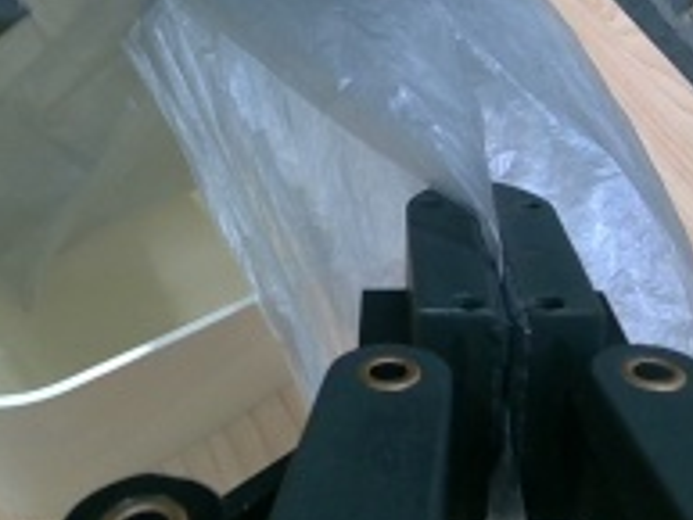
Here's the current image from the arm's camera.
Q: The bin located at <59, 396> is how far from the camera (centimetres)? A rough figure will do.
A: about 15cm
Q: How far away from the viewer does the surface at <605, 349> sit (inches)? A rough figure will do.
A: about 3in
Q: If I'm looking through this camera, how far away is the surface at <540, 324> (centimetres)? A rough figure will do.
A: about 7cm
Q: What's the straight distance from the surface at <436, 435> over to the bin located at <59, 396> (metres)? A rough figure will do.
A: about 0.11m
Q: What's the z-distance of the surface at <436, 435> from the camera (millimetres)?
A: about 62mm
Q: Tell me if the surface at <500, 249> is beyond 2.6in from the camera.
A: yes
